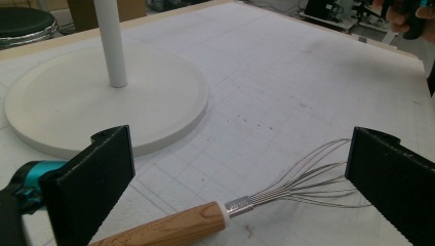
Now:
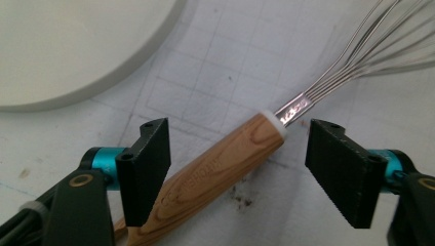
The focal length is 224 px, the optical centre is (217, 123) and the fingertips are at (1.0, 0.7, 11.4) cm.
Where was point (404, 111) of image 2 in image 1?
[331, 244]
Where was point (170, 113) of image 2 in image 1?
[151, 189]
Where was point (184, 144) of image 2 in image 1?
[150, 213]
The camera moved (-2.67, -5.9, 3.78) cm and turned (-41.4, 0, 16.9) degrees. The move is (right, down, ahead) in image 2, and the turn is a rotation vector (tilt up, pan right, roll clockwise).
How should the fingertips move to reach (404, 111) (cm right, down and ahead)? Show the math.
Match in image 1: (331, 244)
Lens distortion: small
Without the rotation = (331, 244) rotated by (41.4, 0, -16.9) degrees = (330, 37)
Shift in x = 330 - 404 = -74 px
Pixels from centre = 330 - 217 = 113 px
Depth = (focal length · move right - pixels from centre · move ahead) / shift = (224 · (-2.67) - 113 · 3.78) / (-74) = (-598.08 - 427.14) / (-74) = -1025.22 / (-74) = 13.9 cm
Right of the camera ≈ 11.8 cm
Down from the camera ≈ -0.7 cm
Offset = (right, down, depth) - fingertips = (11.8, -0.7, 13.9) - (1.0, 0.7, 11.4) = (10.8, -1.4, 2.5) cm
Is that point where the fingertips would close? no
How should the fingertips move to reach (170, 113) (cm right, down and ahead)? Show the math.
Match in image 1: (151, 189)
Lens distortion: small
Without the rotation = (151, 189) rotated by (41.4, 0, -16.9) degrees = (147, 39)
Shift in y = 39 - 113 = -74 px
Pixels from centre = 39 - 123 = -84 px
Depth = (focal length · move down - pixels from centre · move ahead) / shift = (224 · (-5.9) - (-84) · 3.78) / (-74) = (-1321.6 - (-317.52)) / (-74) = -1004.08 / (-74) = 13.6 cm
Right of the camera = (x - centre x) · depth / focal length = (170 - 217) · 13.6 / 224 = -2.9 cm
Down from the camera = (y - centre y) · depth / focal length = (113 - 123) · 13.6 / 224 = -0.6 cm
Offset = (right, down, depth) - fingertips = (-2.9, -0.6, 13.6) - (1.0, 0.7, 11.4) = (-3.9, -1.3, 2.2) cm
Is that point where the fingertips would close? no
